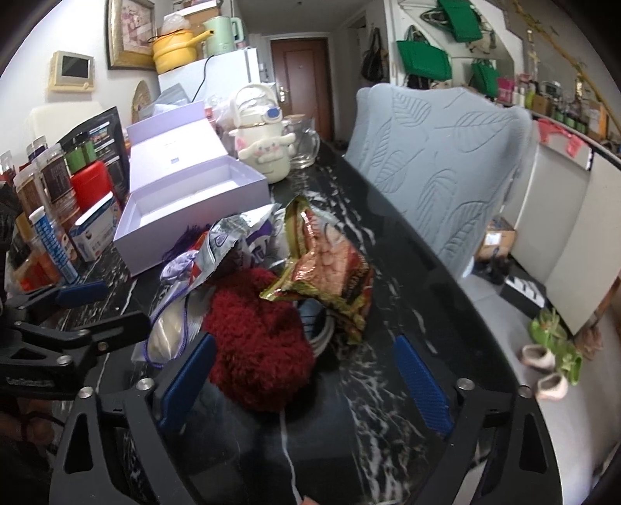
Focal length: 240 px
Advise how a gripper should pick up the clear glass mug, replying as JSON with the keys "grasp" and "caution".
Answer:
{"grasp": "Close gently on the handle or around the body and lift it upright", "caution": "Glass can crack or slip, so use light force and avoid knocking the items next to it"}
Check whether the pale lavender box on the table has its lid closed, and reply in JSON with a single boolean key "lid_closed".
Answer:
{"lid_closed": false}
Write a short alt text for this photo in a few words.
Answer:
Robot grippers over a cluttered black marble table
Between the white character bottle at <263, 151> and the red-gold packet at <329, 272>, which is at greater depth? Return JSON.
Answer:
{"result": "white character bottle"}
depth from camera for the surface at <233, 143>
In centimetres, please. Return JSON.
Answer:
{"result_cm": 57.8}
